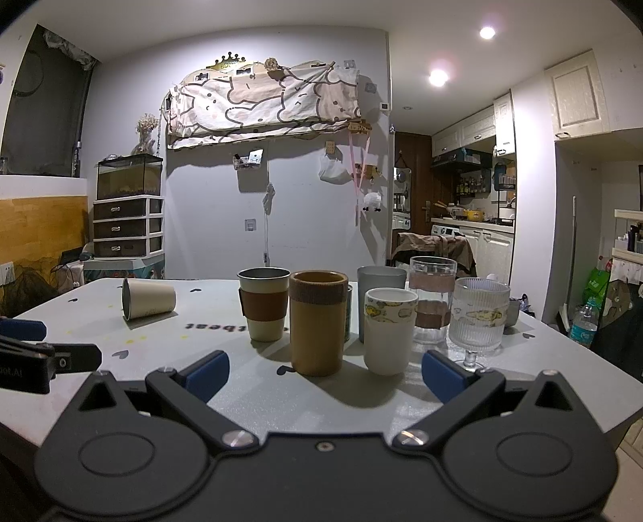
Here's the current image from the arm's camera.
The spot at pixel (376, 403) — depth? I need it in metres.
Depth: 0.30 metres.
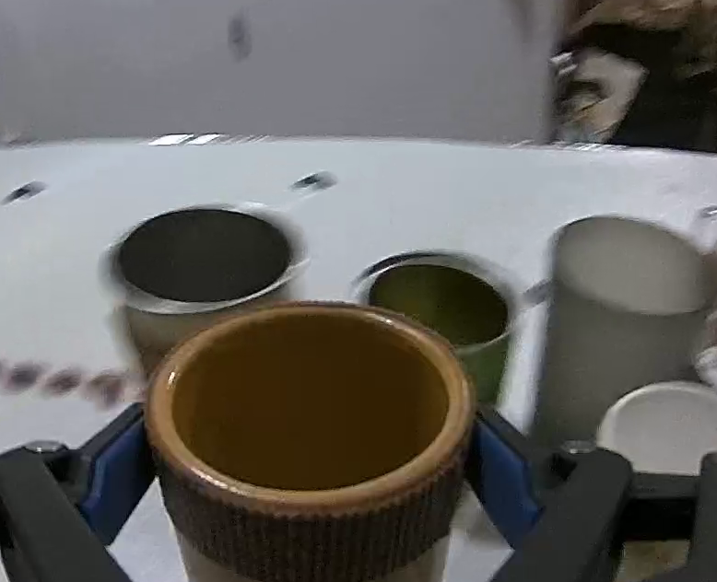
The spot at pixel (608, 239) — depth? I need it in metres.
Depth: 0.29 metres.
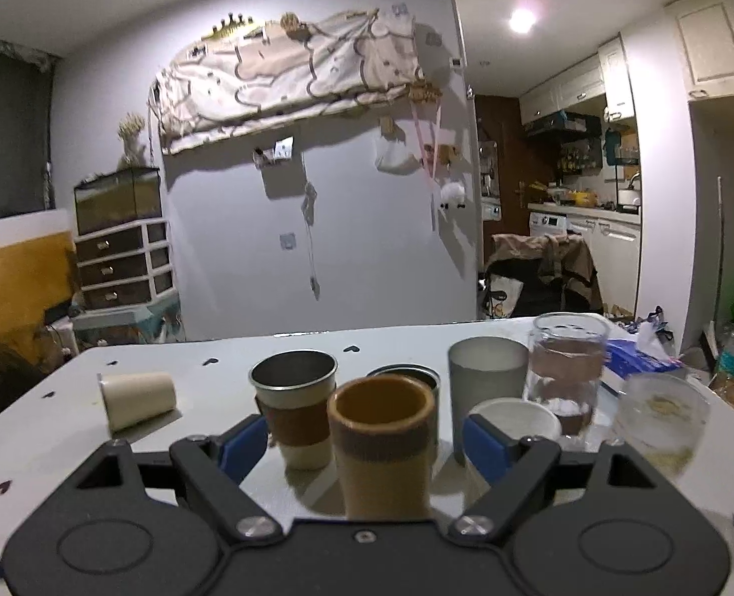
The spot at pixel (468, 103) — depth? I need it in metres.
Depth: 1.13 metres.
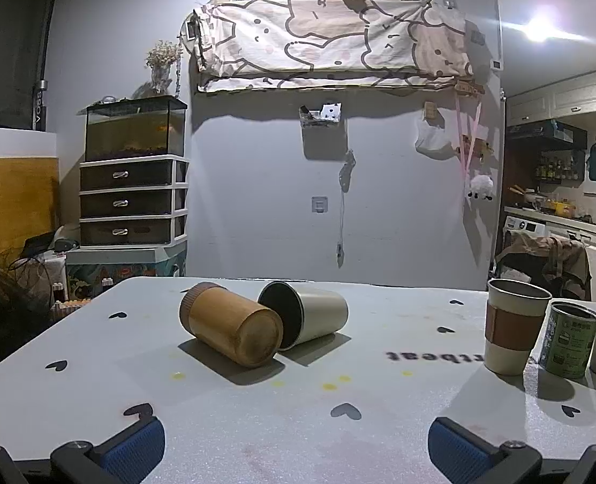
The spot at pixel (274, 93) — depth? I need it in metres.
Depth: 1.32 metres.
